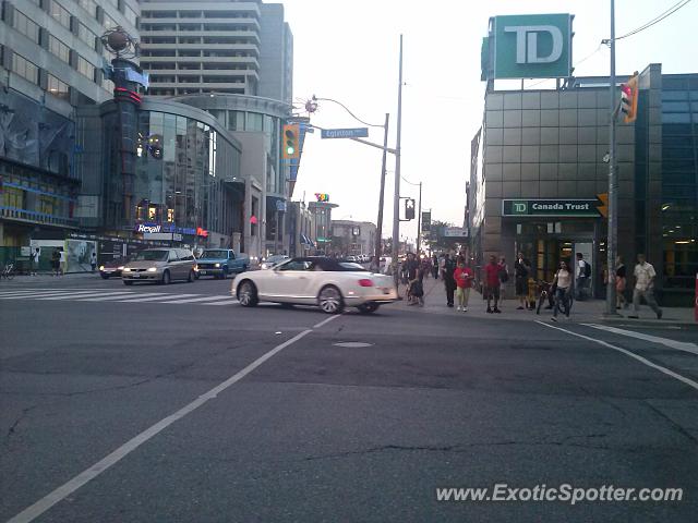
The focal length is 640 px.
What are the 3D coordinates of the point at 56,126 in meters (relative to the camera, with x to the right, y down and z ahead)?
(-26.20, -12.05, 57.56)

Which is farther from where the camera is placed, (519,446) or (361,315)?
(361,315)

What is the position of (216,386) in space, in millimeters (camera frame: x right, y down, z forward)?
(-1540, 1451, 7477)

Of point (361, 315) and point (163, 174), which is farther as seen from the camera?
point (163, 174)

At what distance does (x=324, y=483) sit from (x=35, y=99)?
57.9 meters

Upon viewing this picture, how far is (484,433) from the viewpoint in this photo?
223 inches

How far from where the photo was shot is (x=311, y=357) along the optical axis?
31.3 feet

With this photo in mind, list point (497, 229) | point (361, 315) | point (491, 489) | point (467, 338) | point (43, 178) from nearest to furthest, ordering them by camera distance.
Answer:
1. point (491, 489)
2. point (467, 338)
3. point (361, 315)
4. point (497, 229)
5. point (43, 178)

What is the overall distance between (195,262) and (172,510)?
31.5 meters

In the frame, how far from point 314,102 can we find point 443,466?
2145 cm

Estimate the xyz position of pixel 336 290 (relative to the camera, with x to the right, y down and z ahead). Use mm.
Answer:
(-341, 786, 17500)

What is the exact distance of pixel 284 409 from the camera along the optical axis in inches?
253

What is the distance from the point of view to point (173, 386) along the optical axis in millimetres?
7465

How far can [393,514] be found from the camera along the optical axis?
390cm

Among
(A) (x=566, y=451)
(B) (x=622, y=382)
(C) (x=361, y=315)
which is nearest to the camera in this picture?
(A) (x=566, y=451)

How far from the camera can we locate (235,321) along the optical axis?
14.5 m

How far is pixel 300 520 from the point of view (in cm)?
379

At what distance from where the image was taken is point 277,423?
232 inches

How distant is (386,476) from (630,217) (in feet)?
77.3

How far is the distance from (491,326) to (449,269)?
665cm

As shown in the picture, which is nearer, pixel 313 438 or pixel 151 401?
pixel 313 438

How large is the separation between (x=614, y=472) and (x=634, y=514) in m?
0.76

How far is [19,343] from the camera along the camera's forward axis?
34.5 ft
